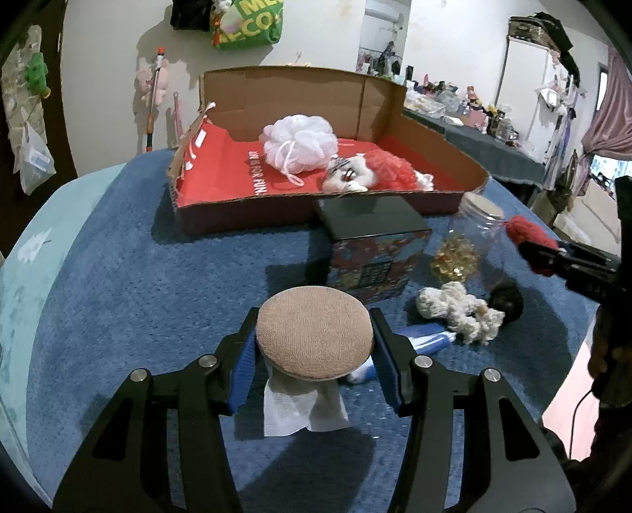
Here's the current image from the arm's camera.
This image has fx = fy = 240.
range to the surface at x=166, y=117 (m): 0.95
the surface at x=123, y=237 camera distance (m): 0.19
distance from camera to the surface at x=291, y=305 (m): 0.11
direct distance the surface at x=291, y=305–the surface at x=151, y=264 (m): 0.14
camera-to-surface at x=452, y=299 distance (m): 0.15
the surface at x=151, y=264 camera distance (m): 0.17
depth difference (the surface at x=309, y=279 farther than the surface at x=452, y=314) (m): 0.04
